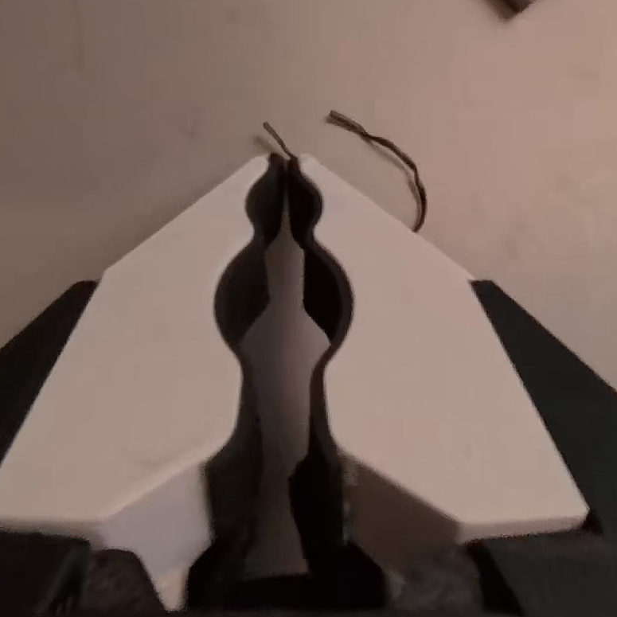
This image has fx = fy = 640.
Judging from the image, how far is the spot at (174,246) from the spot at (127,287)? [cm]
1.2 centimetres
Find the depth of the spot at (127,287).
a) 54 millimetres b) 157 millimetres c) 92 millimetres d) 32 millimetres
c)
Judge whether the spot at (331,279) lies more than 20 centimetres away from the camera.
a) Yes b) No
b)
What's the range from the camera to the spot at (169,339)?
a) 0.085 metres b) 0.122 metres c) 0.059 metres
a)
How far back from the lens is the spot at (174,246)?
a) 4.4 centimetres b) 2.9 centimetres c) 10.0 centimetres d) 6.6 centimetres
c)
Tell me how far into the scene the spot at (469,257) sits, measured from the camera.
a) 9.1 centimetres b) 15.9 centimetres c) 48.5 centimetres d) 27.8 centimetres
b)
